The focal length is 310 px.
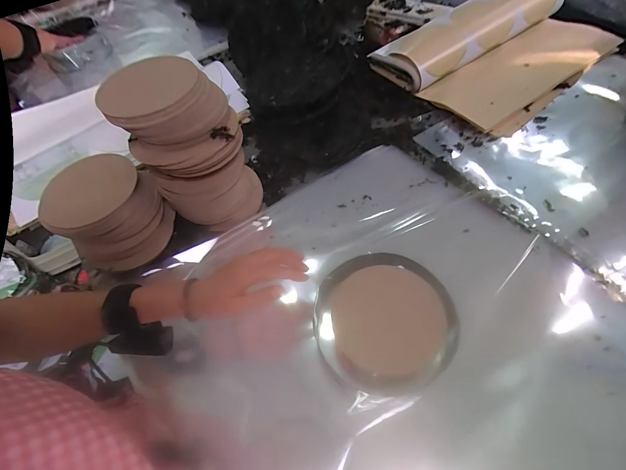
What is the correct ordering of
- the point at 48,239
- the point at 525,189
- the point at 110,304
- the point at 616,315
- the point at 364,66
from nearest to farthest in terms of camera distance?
the point at 110,304, the point at 616,315, the point at 525,189, the point at 364,66, the point at 48,239

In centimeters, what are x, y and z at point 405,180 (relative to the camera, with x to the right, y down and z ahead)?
(17.2, -10.1, 58.1)

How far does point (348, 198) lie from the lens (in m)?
0.565

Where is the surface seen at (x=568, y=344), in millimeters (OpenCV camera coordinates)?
(339, 146, 418)

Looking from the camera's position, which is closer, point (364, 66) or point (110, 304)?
point (110, 304)

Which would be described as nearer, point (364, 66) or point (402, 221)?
point (402, 221)

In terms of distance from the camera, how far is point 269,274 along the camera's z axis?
361mm

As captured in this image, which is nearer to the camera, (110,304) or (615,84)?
(110,304)

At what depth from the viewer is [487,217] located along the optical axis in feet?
1.694

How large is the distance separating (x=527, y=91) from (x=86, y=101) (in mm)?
1075

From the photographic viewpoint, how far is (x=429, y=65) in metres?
0.699

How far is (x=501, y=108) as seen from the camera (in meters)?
0.661

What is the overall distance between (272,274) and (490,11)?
845mm

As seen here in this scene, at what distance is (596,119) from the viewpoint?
0.658m

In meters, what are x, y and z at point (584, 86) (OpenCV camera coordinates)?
(0.592, -0.324, 0.685)

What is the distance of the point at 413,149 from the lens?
63.7cm

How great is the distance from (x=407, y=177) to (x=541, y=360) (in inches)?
13.57

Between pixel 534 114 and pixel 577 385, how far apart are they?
0.525 meters

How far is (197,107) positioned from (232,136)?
0.059 metres

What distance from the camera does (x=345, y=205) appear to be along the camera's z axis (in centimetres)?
56.1

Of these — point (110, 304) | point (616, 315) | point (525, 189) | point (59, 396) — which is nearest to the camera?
point (59, 396)

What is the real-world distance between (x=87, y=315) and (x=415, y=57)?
761mm

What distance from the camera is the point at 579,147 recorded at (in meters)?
0.605
